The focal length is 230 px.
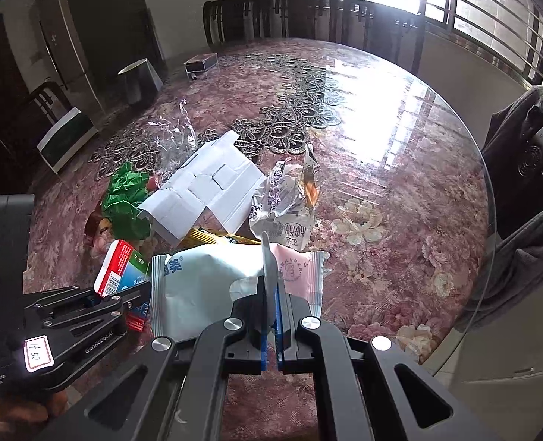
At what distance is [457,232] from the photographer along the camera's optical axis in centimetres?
21.8

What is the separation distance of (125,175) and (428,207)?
356 millimetres

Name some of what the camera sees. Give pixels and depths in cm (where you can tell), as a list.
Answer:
- lace runner (293, 109)
- small box (200, 63): 49.5 cm
- green-white box (66, 141)
- dark cup (138, 79): 36.7 cm
- table (398, 180): 26.5 cm

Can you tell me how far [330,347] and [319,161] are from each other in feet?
0.84

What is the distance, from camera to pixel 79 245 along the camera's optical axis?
244 millimetres

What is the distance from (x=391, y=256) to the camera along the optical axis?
0.21m

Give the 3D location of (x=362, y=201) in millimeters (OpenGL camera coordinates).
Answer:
(106, 22, -251)

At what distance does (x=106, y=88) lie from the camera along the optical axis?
1.06 metres

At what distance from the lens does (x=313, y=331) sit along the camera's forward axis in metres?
0.07

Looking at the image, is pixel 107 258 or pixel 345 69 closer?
pixel 107 258

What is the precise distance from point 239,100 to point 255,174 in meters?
0.24

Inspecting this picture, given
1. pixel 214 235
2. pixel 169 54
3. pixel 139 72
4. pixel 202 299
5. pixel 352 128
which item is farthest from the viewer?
pixel 169 54

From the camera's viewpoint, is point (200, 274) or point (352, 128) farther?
point (352, 128)

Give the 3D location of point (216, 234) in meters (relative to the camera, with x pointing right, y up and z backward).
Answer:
(-0.054, -0.013, -0.219)

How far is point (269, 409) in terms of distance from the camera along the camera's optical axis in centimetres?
14.6

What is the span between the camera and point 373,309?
187 mm

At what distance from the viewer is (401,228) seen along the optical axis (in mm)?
229

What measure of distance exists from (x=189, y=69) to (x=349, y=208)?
0.59 metres
